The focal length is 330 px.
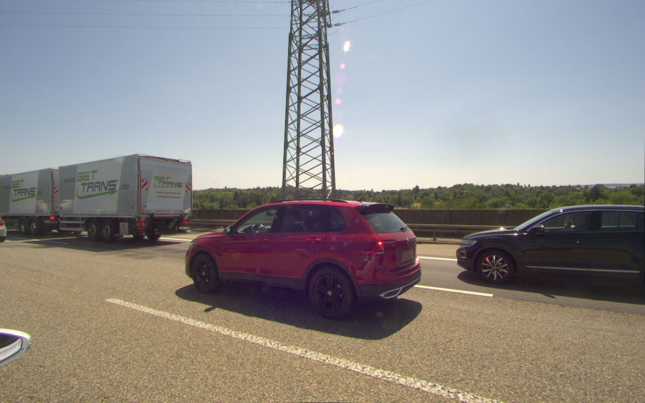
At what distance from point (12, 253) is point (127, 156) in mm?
5036

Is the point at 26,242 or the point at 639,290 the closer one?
the point at 639,290

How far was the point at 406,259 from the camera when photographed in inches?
180

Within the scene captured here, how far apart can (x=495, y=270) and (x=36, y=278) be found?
31.7 ft

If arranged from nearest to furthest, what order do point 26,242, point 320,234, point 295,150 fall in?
1. point 320,234
2. point 26,242
3. point 295,150

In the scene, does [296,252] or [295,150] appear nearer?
[296,252]

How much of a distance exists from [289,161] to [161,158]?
3304 cm

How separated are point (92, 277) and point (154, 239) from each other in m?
9.36

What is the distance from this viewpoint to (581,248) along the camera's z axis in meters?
5.80

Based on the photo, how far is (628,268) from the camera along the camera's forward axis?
549 cm

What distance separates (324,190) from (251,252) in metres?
40.5

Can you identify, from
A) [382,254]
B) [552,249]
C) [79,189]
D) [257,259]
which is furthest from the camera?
[79,189]

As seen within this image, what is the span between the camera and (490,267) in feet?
22.0

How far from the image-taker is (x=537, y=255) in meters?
6.18

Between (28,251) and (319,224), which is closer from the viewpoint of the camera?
(319,224)

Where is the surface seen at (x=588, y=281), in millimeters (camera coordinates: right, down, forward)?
(4748, 1272, 5888)

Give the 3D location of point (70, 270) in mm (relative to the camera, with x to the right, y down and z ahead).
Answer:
(-6280, 1493, 8197)

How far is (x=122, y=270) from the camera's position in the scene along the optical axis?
26.5 ft

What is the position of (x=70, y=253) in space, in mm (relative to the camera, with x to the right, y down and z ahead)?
(-8548, 1496, 11185)

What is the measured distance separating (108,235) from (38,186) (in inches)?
316

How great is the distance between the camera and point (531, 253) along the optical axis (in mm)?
6245

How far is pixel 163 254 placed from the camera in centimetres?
1105

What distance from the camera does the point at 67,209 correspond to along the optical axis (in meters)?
16.9
